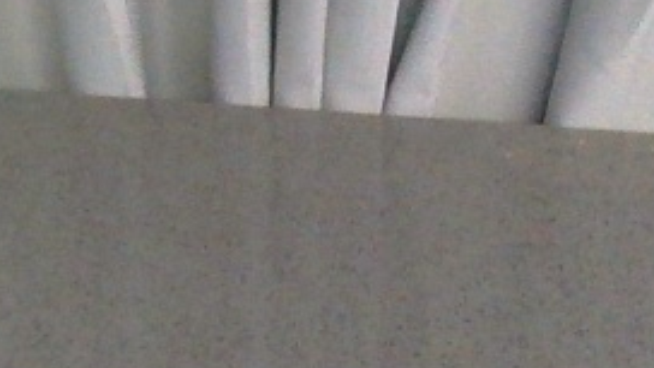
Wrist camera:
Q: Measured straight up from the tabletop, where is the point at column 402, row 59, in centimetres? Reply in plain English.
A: Its height is 4.3 centimeters.
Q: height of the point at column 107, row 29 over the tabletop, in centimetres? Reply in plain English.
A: It's 5.1 centimeters up.
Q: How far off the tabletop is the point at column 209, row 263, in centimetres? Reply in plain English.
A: It's 0.0 centimeters up.
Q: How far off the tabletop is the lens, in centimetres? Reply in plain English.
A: The camera is at 29.7 centimeters.
